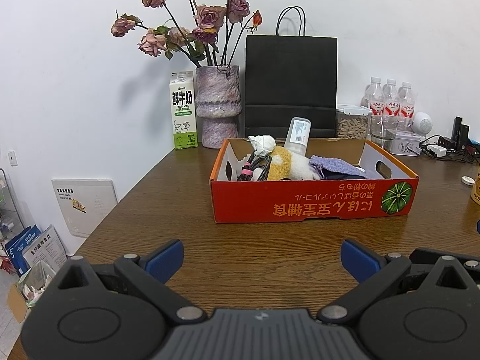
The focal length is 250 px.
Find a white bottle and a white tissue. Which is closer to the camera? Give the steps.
White bottle: at (392, 104), depth ≈ 69.9 cm
White tissue: at (264, 145), depth ≈ 41.6 cm
Compare the depths: 41.6 < 69.9
Closer: white tissue
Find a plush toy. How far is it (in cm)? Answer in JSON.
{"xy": [289, 165], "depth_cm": 43.7}
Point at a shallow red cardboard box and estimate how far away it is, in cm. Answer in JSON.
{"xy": [389, 195], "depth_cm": 35.1}
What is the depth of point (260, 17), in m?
0.482
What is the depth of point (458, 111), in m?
0.732
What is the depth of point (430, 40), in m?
0.634
